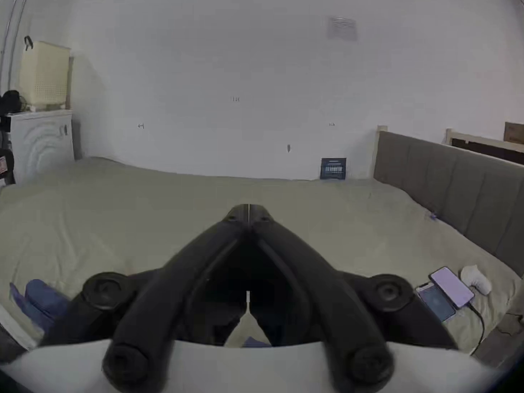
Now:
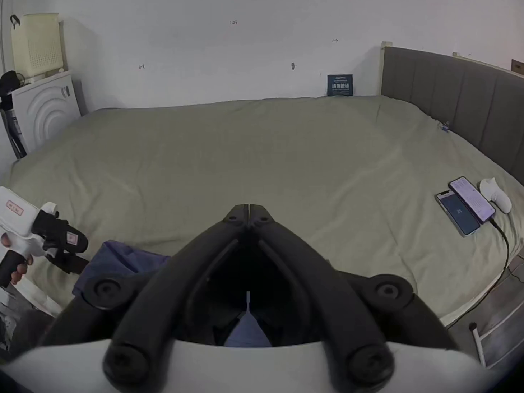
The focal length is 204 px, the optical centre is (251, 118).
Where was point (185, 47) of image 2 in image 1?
[187, 117]
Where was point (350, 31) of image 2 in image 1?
[348, 115]
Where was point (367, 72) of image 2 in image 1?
[361, 155]
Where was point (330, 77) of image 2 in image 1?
[324, 160]
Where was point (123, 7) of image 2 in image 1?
[133, 62]
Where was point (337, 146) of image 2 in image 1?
[323, 239]
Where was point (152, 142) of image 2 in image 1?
[143, 211]
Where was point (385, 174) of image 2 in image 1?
[368, 269]
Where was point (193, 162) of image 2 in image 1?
[182, 243]
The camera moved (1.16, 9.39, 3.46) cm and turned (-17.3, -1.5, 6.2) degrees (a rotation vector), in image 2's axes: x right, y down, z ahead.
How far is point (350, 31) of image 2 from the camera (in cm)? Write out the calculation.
Match in image 1: (348, 115)
Lens distortion: too large to triangulate
Estimated depth ≈ 108.7 cm
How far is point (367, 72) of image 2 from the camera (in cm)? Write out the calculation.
Match in image 1: (361, 155)
Lens distortion: too large to triangulate
Estimated depth ≈ 116.9 cm
